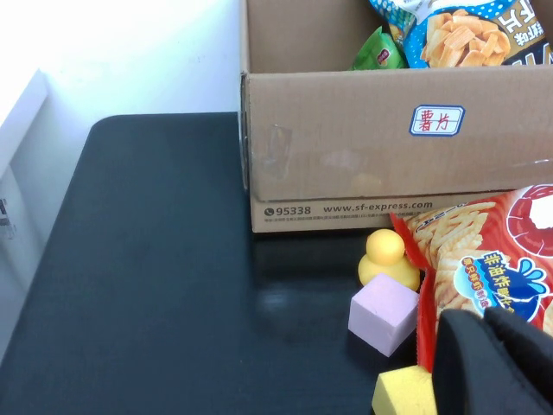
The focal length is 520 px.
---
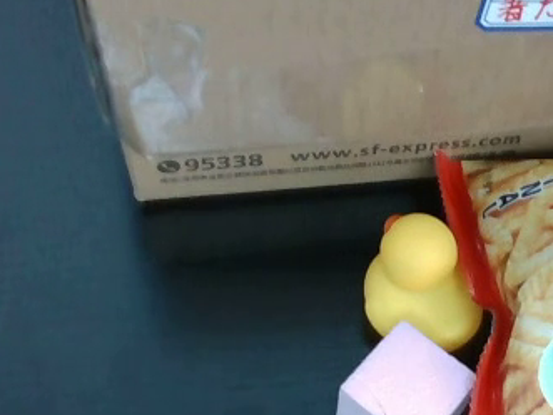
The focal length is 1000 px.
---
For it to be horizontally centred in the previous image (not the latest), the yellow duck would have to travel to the left.
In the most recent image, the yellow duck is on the right.
